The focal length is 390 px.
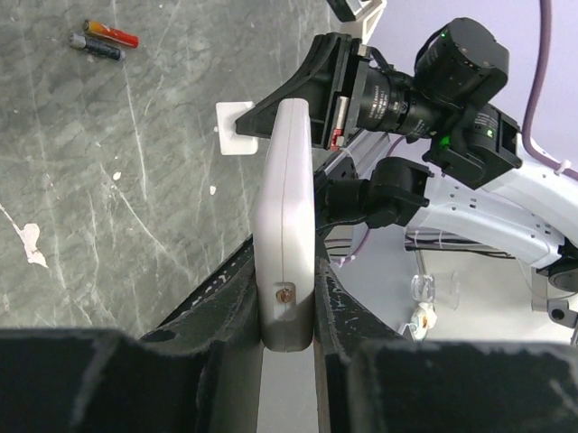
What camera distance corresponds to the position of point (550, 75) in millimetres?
609

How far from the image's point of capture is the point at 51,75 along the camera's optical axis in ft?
0.97

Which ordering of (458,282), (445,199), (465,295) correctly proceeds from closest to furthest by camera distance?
1. (445,199)
2. (458,282)
3. (465,295)

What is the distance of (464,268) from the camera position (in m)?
1.02

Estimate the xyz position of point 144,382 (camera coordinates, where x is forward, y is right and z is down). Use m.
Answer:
(0.032, -0.011, 0.013)

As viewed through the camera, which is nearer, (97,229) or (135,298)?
(97,229)

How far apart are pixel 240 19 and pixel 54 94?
0.25m

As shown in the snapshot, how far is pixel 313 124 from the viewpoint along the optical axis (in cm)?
35.6

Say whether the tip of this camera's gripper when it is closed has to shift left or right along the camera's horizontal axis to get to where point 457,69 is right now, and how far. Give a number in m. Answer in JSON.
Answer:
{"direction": "right", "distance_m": 0.140}

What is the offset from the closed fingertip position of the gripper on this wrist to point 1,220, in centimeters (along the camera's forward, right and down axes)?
(11.9, -19.4, -1.6)

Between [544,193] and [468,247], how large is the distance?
446 millimetres

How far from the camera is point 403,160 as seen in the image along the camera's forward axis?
0.51 m

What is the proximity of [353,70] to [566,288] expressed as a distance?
418 mm

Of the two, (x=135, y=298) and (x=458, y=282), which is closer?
(x=135, y=298)

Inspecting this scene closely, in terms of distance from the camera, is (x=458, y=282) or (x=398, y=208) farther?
(x=458, y=282)

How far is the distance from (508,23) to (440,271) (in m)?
0.62

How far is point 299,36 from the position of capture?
56.1cm

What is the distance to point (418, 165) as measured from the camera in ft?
1.70

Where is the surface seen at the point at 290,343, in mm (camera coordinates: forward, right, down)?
(71, 0, 23)

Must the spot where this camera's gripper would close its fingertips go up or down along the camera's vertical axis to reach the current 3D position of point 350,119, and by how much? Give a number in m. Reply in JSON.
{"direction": "up", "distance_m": 0.105}

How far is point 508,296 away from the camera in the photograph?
3.258 ft

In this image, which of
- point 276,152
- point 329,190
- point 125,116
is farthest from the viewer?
point 329,190

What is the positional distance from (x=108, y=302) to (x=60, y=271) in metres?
0.05

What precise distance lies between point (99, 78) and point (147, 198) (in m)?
0.10

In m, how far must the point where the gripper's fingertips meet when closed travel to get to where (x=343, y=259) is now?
0.49

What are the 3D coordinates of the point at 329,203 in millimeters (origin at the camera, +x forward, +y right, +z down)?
(571, 60, -19)

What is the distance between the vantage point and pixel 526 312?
38.44 inches
